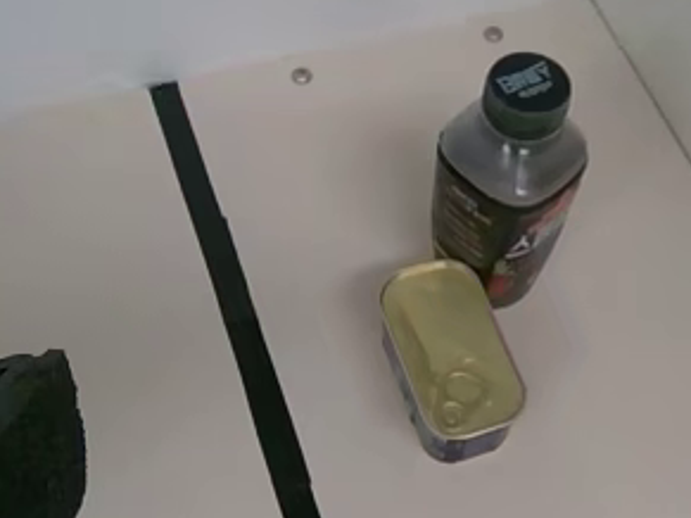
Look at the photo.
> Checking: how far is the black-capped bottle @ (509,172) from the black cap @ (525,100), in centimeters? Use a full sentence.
The real-world distance between the black-capped bottle @ (509,172) and the black cap @ (525,100) is approximately 3.8 cm.
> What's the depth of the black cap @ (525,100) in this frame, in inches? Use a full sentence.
The distance from the camera to the black cap @ (525,100) is 16.7 in.
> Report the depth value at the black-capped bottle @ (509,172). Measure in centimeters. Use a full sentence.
Measured from the camera, the black-capped bottle @ (509,172) is 44.8 cm away.
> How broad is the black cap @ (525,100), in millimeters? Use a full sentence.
The real width of the black cap @ (525,100) is roughly 39 mm.
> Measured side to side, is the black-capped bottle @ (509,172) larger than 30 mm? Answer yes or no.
yes
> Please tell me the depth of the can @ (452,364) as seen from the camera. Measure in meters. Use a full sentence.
The range from the camera to the can @ (452,364) is 0.487 m.
